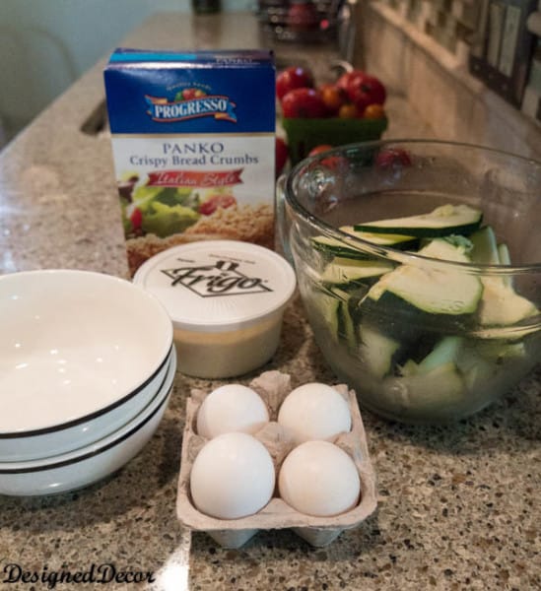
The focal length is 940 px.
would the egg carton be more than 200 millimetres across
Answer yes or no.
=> No.
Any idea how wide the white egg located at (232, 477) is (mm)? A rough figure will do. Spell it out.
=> Forty-five millimetres.
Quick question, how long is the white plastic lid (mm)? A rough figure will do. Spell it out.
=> One hundred fourteen millimetres.
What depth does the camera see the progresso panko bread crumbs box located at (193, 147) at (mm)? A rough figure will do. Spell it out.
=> Six hundred sixty-seven millimetres.
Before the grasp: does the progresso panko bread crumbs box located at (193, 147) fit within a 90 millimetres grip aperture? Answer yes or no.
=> No.
